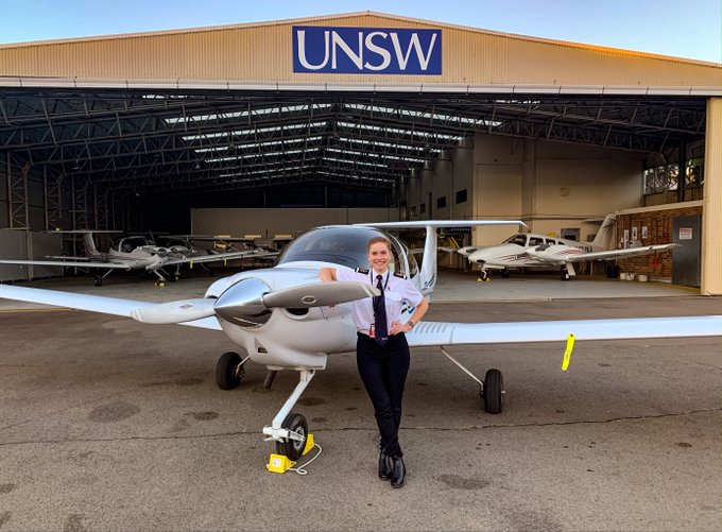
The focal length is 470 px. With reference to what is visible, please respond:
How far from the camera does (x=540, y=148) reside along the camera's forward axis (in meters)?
24.5

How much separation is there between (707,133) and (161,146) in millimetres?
23246

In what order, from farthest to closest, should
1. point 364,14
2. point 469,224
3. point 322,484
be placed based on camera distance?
1. point 364,14
2. point 469,224
3. point 322,484

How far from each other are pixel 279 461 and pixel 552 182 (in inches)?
968

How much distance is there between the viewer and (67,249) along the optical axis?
27.0 metres

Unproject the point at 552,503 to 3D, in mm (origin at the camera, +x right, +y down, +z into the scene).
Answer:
(1141, 1415, 2811)

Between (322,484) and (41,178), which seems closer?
(322,484)

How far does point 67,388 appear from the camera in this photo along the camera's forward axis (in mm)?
5242

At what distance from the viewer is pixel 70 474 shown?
10.5ft

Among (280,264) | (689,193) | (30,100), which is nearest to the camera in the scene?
(280,264)

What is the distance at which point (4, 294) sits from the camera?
503cm

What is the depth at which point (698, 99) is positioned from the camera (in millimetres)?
13703

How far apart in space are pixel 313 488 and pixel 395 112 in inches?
824

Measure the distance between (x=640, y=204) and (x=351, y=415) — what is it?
26.4 m

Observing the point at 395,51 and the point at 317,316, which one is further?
the point at 395,51

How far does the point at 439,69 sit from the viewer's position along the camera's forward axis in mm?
12320

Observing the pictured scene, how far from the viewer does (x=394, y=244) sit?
5180mm

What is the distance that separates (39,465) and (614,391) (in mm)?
5259

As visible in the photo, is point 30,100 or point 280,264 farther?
point 30,100

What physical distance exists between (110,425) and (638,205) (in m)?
27.6

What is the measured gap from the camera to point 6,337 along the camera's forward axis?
831 centimetres

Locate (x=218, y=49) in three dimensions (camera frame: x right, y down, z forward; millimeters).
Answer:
(-3511, -5324, 11609)

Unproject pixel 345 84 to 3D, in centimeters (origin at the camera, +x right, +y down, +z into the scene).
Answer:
(-39, -463, 1205)
